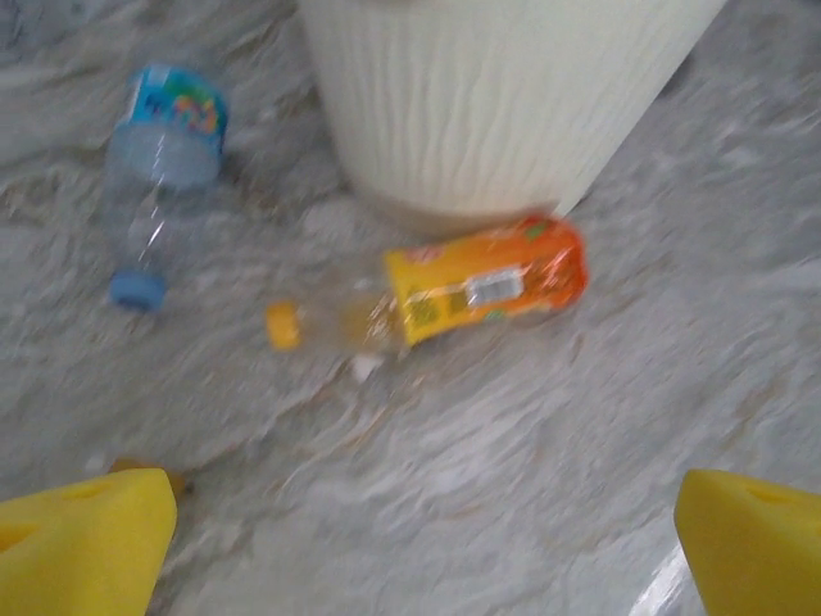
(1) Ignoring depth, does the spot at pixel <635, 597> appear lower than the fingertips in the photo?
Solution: yes
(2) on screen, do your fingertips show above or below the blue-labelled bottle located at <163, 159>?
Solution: below
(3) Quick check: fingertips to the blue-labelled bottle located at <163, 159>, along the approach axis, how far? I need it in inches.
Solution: about 11.7 inches
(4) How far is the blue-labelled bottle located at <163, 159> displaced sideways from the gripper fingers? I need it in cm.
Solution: left 18.6 centimeters
